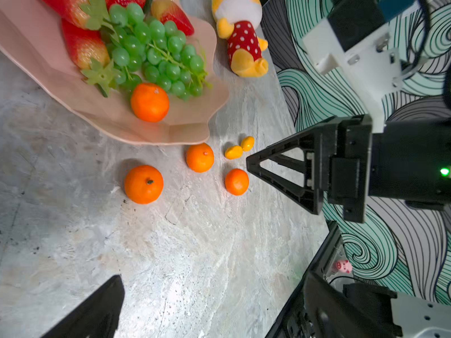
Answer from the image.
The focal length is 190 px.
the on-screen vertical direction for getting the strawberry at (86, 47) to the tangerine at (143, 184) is down
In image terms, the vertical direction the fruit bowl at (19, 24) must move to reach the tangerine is down.
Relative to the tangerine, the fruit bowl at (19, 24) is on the left in the image.
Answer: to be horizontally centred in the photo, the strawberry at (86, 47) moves right.
